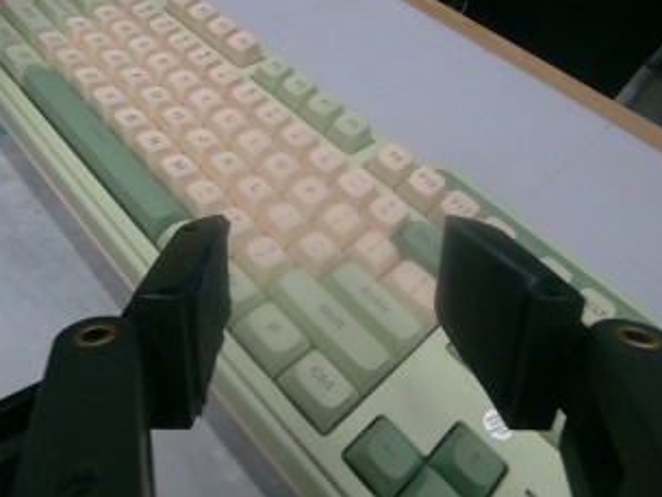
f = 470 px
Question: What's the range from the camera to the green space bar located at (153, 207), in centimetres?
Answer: It's roughly 18.4 centimetres from the lens.

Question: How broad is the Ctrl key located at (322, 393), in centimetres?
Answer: Somewhere near 2.1 centimetres.

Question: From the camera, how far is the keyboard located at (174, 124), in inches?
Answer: The keyboard located at (174, 124) sits about 8.6 inches away.

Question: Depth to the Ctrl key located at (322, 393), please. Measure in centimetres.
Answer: That's 14.8 centimetres.

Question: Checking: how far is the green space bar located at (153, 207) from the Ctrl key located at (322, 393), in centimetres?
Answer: I'd say 9.6 centimetres.

